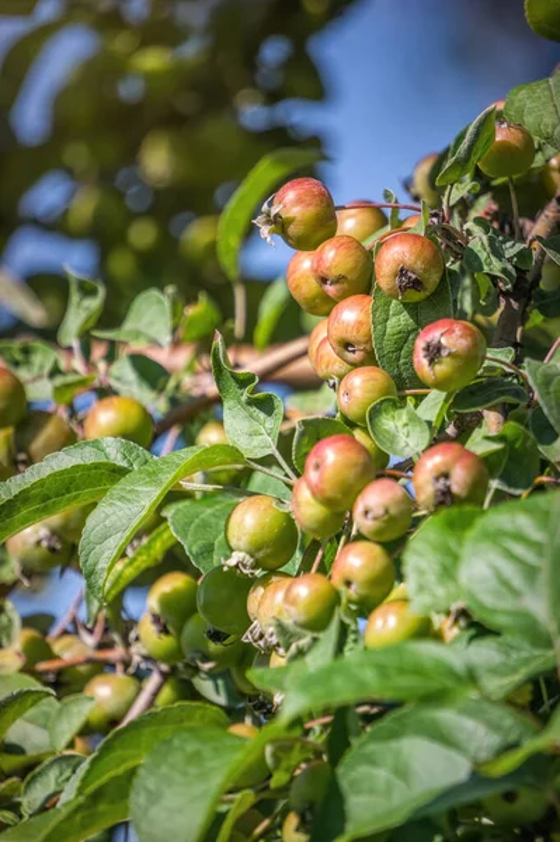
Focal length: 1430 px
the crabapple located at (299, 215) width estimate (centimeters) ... 3.1
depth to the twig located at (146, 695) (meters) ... 0.728
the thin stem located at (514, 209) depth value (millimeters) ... 628
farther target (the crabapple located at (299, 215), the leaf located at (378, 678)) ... crabapple
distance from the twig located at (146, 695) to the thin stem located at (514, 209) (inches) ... 12.0
